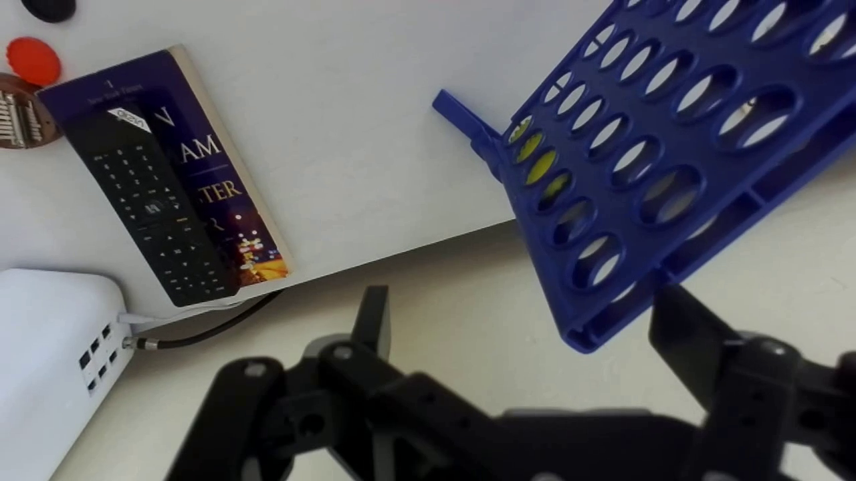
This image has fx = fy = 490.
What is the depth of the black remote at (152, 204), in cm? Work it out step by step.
True size ≈ 15.6 cm
Opposite edges: (96, 112), (211, 299)
Apparent size = √((211 − 96)² + (299 − 112)²) = 220 px
Distance from the camera = focal length × true size ÷ apparent size = 490 × 15.6 ÷ 220 = 34.7 cm
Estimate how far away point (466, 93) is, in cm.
37.3
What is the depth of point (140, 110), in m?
0.320
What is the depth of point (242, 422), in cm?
9.1
